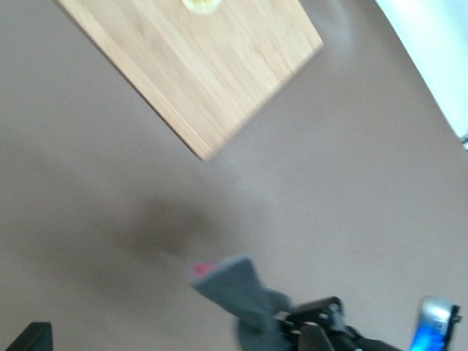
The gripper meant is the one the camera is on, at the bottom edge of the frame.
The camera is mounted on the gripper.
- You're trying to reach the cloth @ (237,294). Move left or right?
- right
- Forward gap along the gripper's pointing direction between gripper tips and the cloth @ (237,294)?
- 22.2 centimeters
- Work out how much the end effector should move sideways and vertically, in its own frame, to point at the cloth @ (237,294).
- right by 4.1 centimeters / down by 5.3 centimeters
